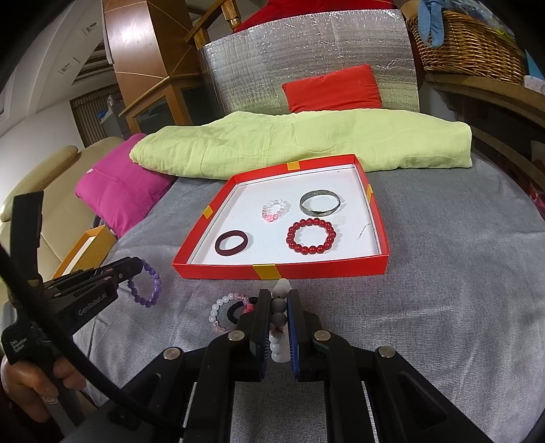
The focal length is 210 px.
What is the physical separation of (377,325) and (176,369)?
165 millimetres

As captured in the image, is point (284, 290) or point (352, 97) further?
point (352, 97)

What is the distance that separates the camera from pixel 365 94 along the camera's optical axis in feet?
2.10

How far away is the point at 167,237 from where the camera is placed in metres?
0.38

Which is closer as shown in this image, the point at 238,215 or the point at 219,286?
the point at 219,286

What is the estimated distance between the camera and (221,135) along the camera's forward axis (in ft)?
1.71

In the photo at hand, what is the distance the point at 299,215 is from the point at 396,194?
6.53 inches

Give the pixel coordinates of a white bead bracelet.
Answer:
[278,327]

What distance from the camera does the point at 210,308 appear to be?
8.81 inches

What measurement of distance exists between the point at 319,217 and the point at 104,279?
0.27 meters

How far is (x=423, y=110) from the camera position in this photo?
66.2 centimetres

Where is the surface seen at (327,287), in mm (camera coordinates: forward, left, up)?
(206, -53, -49)

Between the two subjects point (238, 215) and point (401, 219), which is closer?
point (401, 219)

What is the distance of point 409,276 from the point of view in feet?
0.60

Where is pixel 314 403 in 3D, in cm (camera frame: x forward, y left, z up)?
(12.4, -3.0, -12.8)

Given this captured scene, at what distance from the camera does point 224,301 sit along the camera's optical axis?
0.730 ft

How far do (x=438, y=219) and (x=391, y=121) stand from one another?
27.0 centimetres

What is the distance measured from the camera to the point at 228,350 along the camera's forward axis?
0.07 metres
